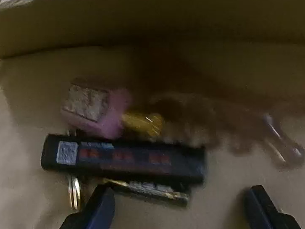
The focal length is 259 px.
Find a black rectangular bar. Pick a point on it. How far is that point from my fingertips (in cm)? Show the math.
Where the fingertips would meet: pixel (183, 195), depth ≈ 12.9 cm
Black rectangular bar: pixel (123, 160), depth ≈ 11.6 cm
Forward = object depth − fingertip depth = 11.6 − 12.9 = -1.3 cm
Right of the fingertips ≈ -2.7 cm
Down from the fingertips ≈ -2.0 cm
Total distance = √(forward² + right² + down²) = √((-1.3)² + (-2.7)² + (-2.0)²) = 3.6 cm
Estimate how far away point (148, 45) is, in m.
0.138
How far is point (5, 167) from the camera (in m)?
0.139
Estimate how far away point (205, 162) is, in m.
0.122
